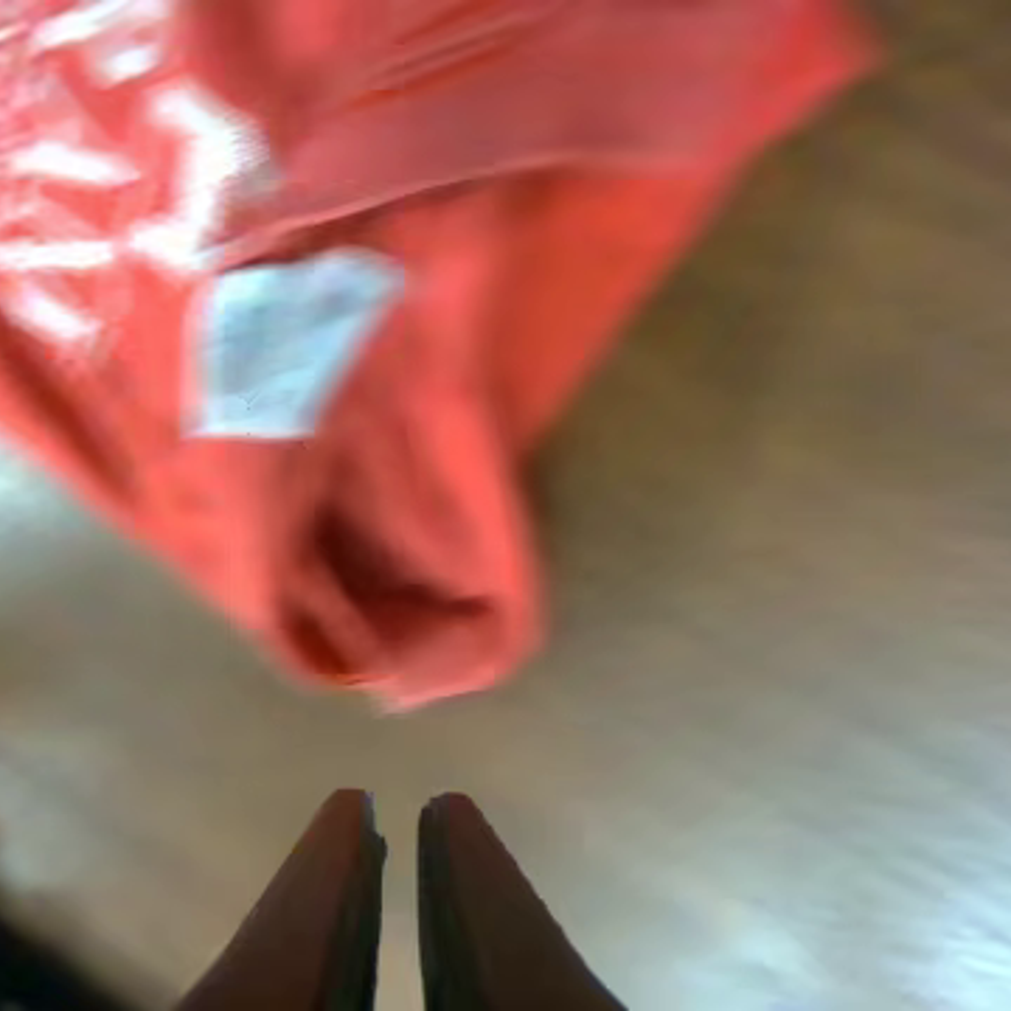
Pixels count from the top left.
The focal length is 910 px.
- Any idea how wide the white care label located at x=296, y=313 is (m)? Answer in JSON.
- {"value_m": 0.03}
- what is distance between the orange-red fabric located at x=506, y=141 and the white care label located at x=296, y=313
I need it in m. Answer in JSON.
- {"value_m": 0.05}
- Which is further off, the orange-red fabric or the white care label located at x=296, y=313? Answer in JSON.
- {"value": "white care label"}
